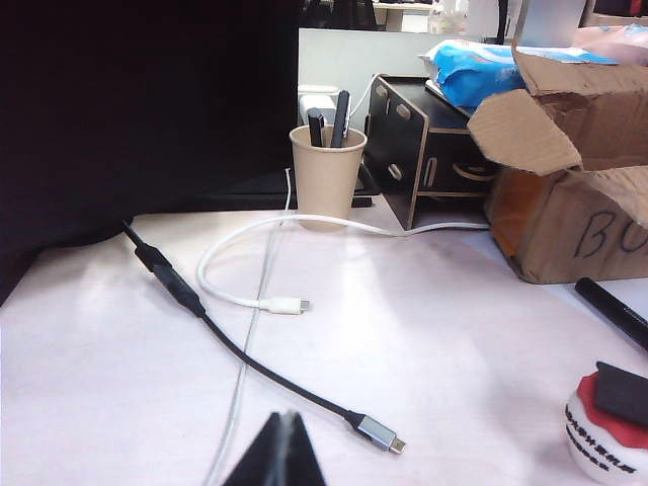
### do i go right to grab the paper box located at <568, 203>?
yes

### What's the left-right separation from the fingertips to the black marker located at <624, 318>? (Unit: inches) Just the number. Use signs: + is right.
9

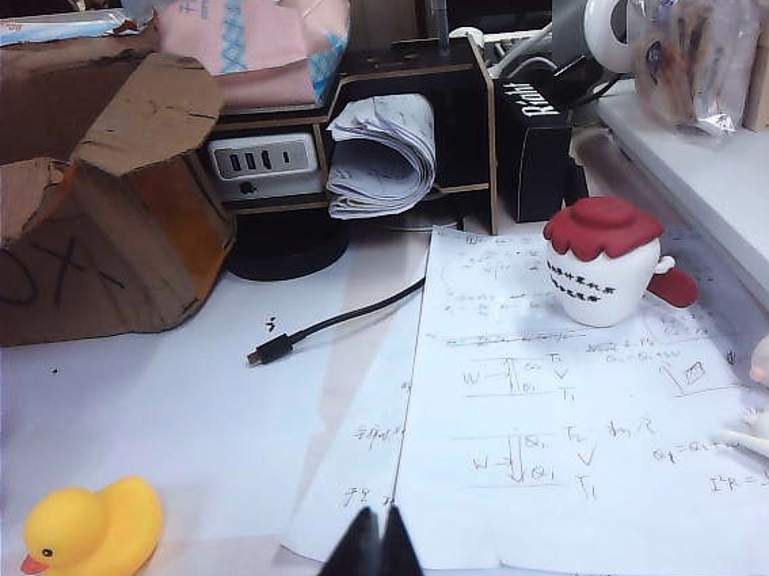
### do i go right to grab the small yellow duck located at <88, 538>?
no

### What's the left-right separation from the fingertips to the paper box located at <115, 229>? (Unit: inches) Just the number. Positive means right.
-7

